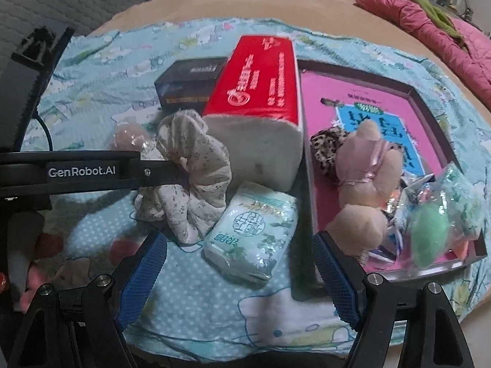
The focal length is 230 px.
Input: If you were moving the bagged green sponge instead, would you move it left or right, as the camera sees it, to put it dead centre?
Output: Left.
Input: If a text caption were centered exactly between the bagged green sponge and the red tissue package, on which side of the caption would the bagged green sponge be: right or left?
Output: Right.
Input: A speaker who always confuses left and right asks for 'the right one' of the plush bear and the red tissue package in this picture. Which do they actually want, the plush bear or the red tissue package?
Output: The red tissue package.
Input: Suppose the picture is rotated 270 degrees counterclockwise. Is the leopard scrunchie then in the top or bottom half?
Output: Bottom.
